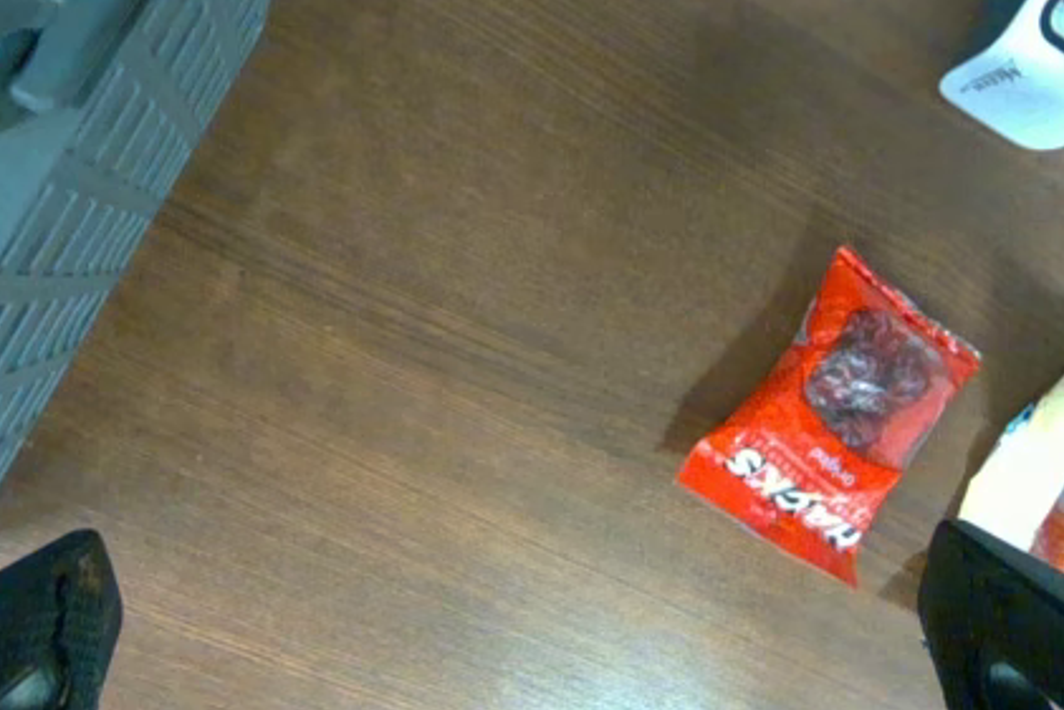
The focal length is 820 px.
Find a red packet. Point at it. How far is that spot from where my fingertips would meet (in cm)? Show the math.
Where the fingertips would meet: pixel (518, 573), depth ≈ 9.5 cm
Red packet: pixel (802, 461), depth ≈ 44.7 cm
Ahead = object depth − fingertip depth = 44.7 − 9.5 = 35.2 cm
Right of the fingertips ≈ 15.2 cm
Down from the fingertips ≈ 6.4 cm
Straight-line distance = √(ahead² + right² + down²) = √(35.2² + 15.2² + 6.4²) = 38.9 cm
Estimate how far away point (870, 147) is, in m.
0.500
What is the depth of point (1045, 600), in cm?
7.7
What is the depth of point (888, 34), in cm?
50.6
